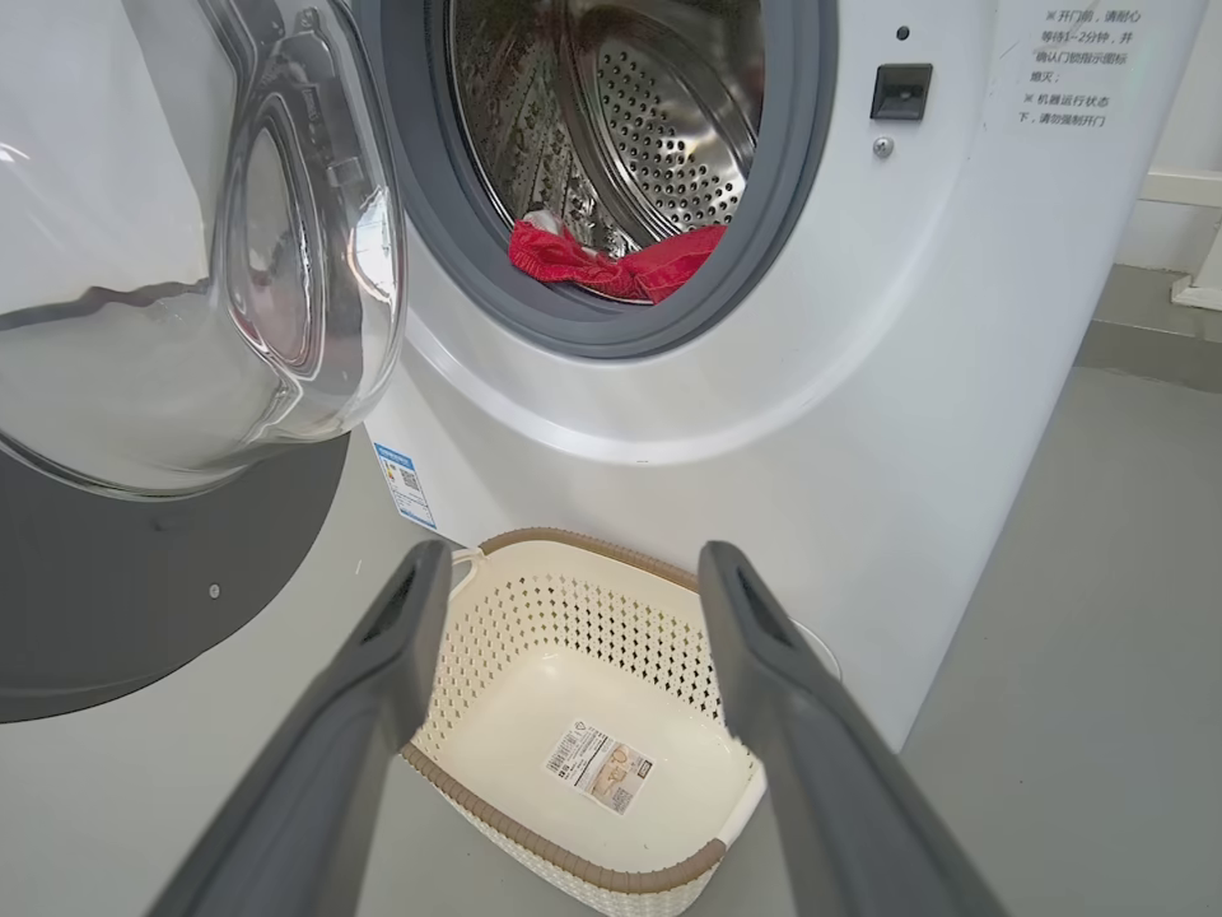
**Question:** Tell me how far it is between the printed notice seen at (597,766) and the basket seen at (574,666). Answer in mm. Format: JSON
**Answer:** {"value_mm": 108}

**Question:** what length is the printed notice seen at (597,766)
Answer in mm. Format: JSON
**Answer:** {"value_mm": 82}

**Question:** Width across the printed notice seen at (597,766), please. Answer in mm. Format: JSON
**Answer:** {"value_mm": 53}

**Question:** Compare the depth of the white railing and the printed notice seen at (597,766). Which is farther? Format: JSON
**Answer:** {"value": "white railing"}

